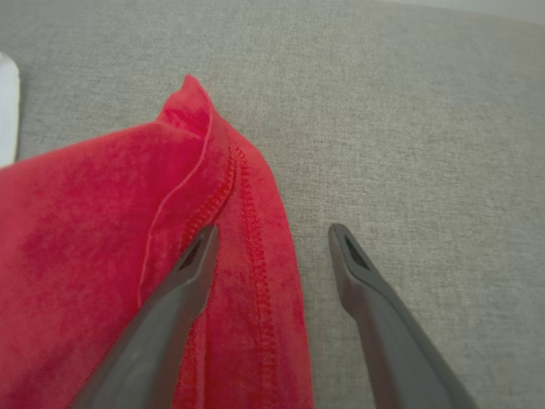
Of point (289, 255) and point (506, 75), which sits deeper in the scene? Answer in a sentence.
Point (506, 75) is deeper.
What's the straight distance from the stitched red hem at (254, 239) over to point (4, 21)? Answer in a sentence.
That's roughly 0.248 m.
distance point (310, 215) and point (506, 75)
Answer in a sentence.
It comes to 0.164 m.
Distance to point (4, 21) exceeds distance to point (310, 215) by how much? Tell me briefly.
Around 0.081 m, I think.
